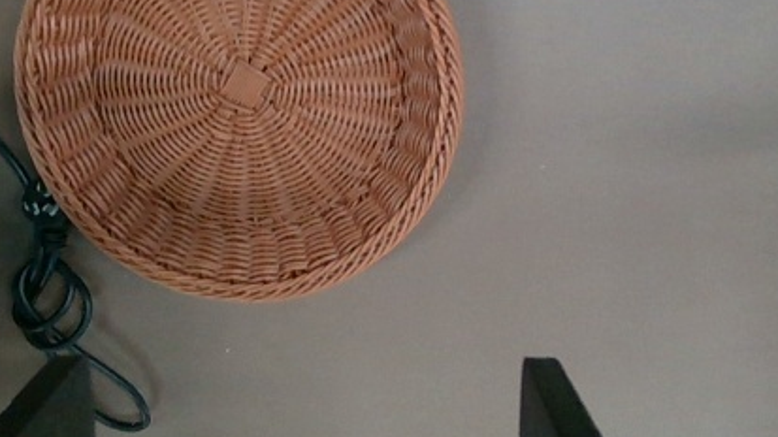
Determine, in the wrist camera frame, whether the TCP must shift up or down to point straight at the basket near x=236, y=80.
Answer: up
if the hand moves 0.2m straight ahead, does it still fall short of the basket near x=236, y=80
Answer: yes
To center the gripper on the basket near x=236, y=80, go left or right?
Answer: left
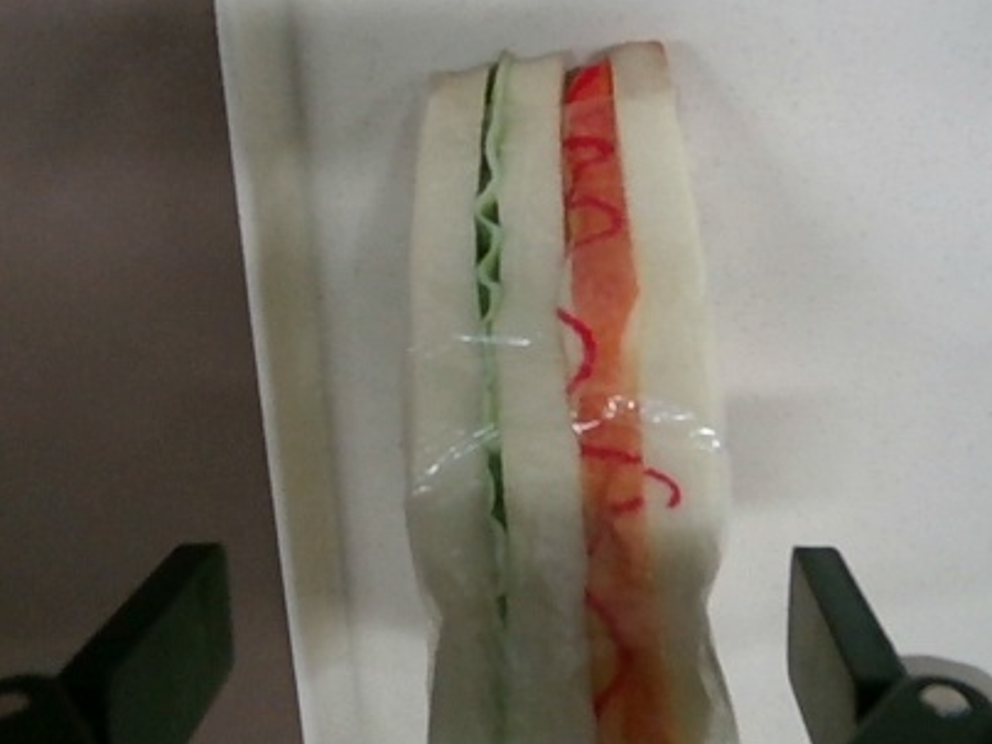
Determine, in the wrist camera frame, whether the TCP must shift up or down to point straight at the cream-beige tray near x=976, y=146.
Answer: up
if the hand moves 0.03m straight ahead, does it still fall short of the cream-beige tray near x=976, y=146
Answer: yes
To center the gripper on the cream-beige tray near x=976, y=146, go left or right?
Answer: right
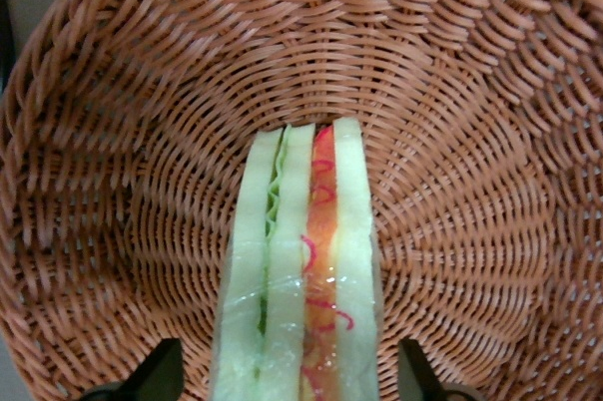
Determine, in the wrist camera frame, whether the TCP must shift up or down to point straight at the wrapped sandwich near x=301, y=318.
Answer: up
